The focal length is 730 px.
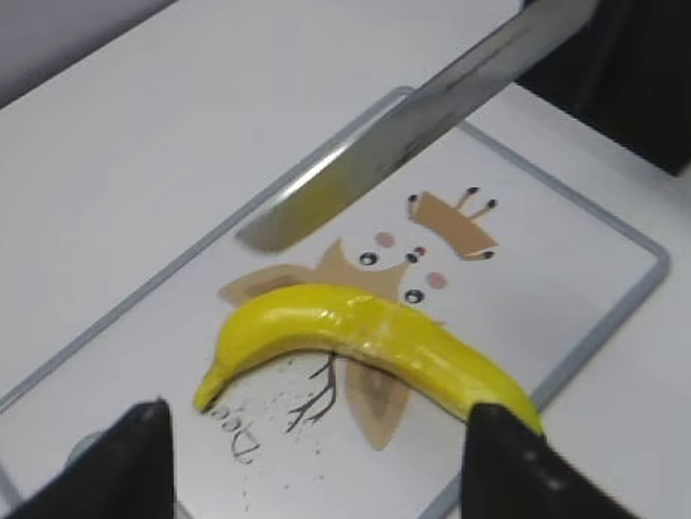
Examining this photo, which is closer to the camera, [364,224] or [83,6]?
[364,224]

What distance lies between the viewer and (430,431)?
1.301 ft

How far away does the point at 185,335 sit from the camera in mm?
440

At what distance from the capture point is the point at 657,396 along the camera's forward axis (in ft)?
1.32

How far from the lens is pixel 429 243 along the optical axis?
46.1 centimetres

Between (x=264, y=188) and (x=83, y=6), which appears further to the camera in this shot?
(x=83, y=6)

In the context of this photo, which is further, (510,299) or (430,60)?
(430,60)

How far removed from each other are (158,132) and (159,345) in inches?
6.83

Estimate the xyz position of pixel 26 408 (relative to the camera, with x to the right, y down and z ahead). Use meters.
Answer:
(-0.188, 0.088, 0.425)

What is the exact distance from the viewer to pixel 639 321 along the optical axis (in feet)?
1.39

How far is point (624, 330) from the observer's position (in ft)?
1.39

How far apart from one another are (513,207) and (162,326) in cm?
23.1

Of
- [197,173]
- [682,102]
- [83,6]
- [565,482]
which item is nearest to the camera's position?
[565,482]

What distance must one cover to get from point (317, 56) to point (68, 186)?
20.7 cm

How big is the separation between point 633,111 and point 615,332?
14.8 centimetres

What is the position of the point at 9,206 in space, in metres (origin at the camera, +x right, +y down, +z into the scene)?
(-0.236, -0.038, 0.508)

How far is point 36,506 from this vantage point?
0.08 meters

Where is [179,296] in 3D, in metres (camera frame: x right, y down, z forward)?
(-0.104, 0.023, 0.455)

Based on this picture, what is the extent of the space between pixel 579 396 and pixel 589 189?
13.9 centimetres

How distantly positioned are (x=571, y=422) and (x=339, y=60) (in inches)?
12.04

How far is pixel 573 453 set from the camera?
15.35 inches

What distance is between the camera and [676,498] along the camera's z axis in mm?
375

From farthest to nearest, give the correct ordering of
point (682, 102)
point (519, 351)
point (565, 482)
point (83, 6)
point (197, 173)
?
1. point (83, 6)
2. point (197, 173)
3. point (682, 102)
4. point (519, 351)
5. point (565, 482)
